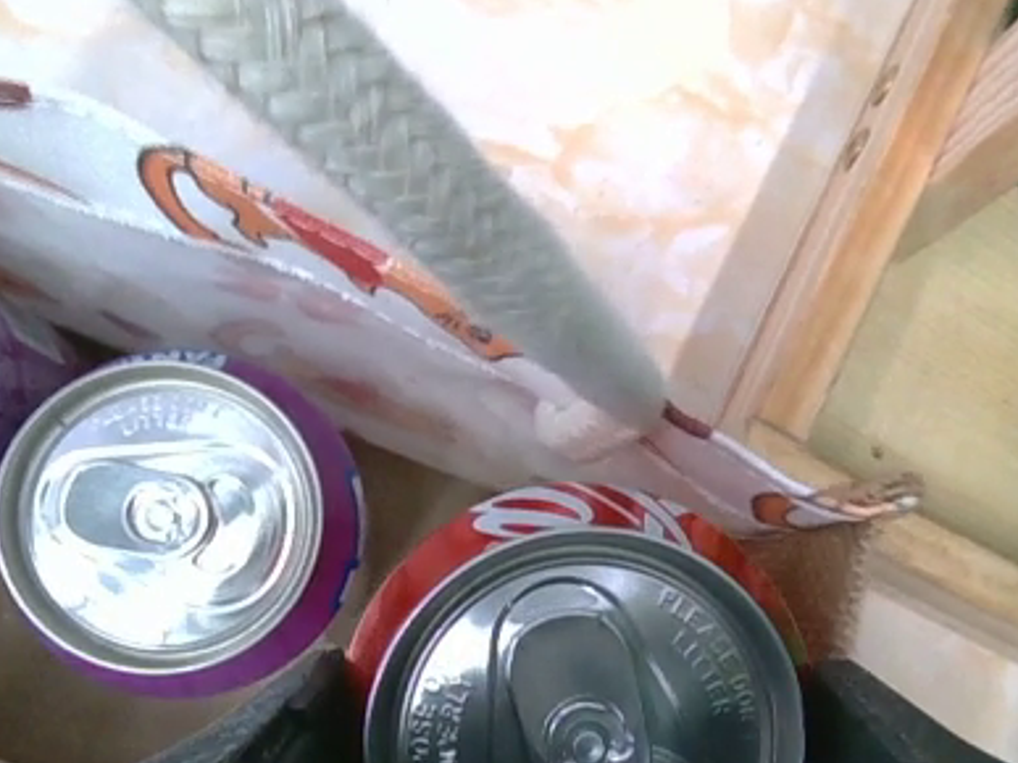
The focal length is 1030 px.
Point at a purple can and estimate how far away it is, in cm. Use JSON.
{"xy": [177, 498], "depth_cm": 17.5}
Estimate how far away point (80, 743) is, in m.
0.27
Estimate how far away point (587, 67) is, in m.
0.31
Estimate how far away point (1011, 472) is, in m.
0.33
